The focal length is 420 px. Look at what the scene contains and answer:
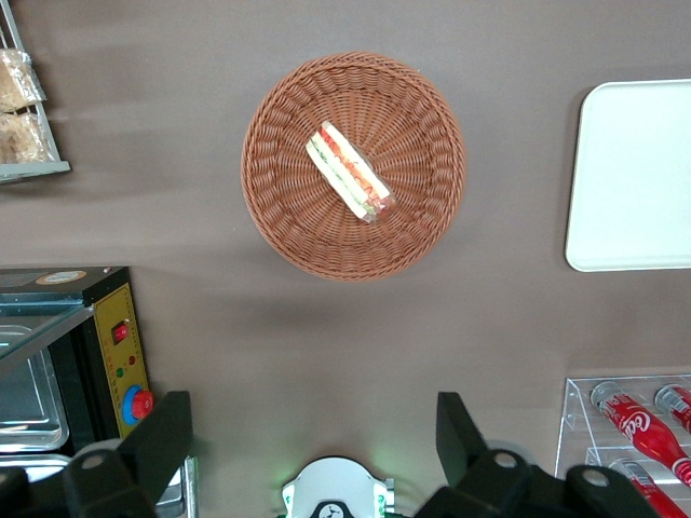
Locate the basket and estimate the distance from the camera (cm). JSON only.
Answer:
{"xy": [283, 220], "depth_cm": 59.6}

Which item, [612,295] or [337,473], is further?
[337,473]

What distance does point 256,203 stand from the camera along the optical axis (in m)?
0.562

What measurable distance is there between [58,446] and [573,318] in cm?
77.0

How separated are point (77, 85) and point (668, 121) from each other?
2.675 ft

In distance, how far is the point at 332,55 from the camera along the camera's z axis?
1.666 feet

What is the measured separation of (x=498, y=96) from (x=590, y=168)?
169mm

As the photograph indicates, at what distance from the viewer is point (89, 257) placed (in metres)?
0.639

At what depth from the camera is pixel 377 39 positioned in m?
0.551

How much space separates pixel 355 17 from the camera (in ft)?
1.787

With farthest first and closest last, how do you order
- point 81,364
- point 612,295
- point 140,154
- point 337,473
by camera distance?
point 337,473, point 612,295, point 140,154, point 81,364

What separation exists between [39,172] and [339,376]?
0.521 metres

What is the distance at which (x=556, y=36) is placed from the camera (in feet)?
1.798

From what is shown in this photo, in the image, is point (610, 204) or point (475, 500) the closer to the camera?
point (475, 500)

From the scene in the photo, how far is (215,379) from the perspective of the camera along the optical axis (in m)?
0.697

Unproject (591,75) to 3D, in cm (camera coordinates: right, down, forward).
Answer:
(32.7, -25.6, 56.1)

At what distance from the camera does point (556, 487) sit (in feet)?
0.331

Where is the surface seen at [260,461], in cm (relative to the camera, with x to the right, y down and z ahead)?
(-15.6, 35.1, 74.3)

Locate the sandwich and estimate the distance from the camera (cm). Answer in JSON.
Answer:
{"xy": [348, 174], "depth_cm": 50.8}
